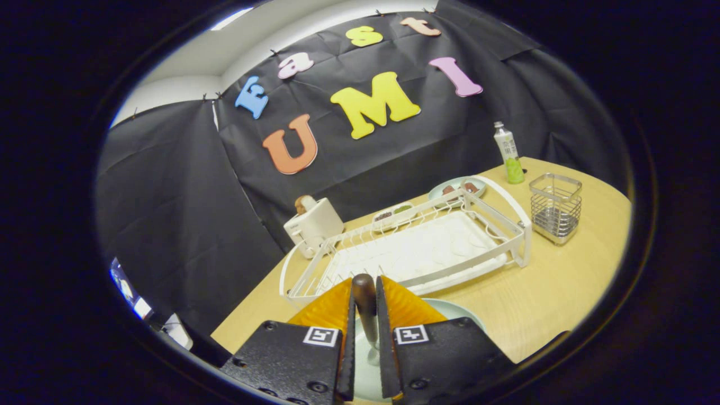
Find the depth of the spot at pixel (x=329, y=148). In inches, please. ~32 in
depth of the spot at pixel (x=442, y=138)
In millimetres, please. ~715 mm
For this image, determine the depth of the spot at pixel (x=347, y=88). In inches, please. ~28 in
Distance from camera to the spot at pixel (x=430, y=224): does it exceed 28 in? nope
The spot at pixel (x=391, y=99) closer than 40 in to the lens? yep
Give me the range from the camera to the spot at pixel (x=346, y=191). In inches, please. ~35 in
